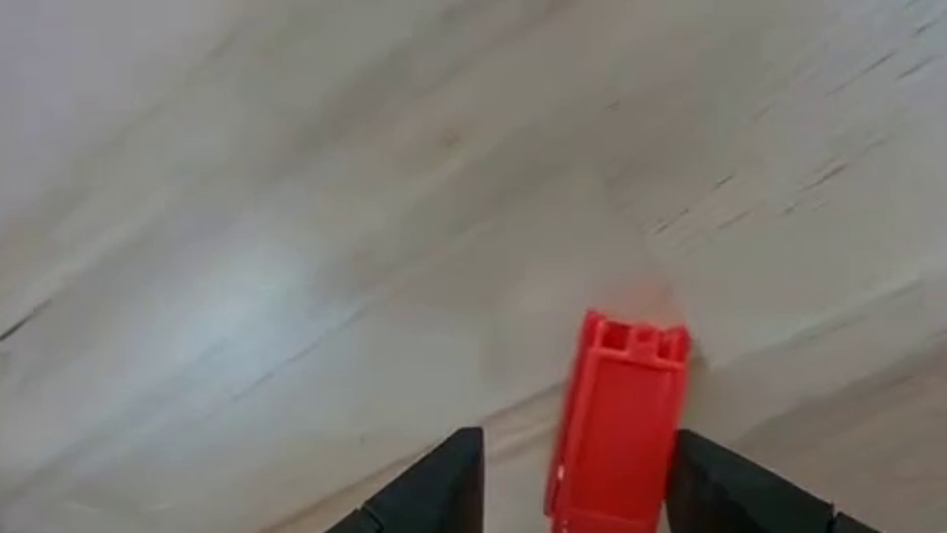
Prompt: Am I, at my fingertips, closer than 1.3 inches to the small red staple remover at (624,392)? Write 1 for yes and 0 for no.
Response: 1

